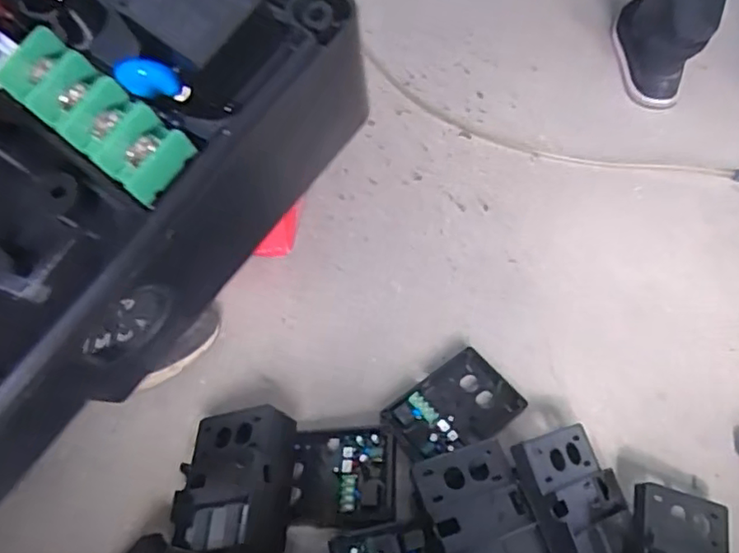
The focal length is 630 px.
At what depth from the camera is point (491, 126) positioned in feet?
2.81

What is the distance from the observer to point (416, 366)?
663 millimetres

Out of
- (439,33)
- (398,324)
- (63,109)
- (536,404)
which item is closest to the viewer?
(63,109)

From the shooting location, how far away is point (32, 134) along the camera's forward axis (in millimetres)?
103

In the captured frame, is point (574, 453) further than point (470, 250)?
No

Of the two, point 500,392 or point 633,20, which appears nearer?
point 500,392

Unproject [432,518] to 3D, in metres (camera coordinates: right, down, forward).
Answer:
(0.054, 0.208, 0.523)

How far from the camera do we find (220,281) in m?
0.12

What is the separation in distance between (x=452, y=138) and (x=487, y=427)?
0.42m

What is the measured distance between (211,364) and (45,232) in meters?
0.58

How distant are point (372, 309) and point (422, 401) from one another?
139mm

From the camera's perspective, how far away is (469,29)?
3.057 feet

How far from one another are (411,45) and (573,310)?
20.31 inches

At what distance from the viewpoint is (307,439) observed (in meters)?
0.60

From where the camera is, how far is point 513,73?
0.94 metres

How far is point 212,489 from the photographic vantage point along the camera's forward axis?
53.9 centimetres

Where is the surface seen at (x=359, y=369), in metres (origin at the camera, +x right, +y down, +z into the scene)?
(-0.010, 0.101, 0.665)

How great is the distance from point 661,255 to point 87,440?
0.66m

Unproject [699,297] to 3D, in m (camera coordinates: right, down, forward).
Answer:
(0.372, 0.025, 0.696)

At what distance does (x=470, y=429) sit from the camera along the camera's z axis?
608mm

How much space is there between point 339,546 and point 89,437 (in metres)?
0.27

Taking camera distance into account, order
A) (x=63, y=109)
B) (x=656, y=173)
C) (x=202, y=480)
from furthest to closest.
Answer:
(x=656, y=173)
(x=202, y=480)
(x=63, y=109)

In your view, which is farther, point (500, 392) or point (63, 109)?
point (500, 392)
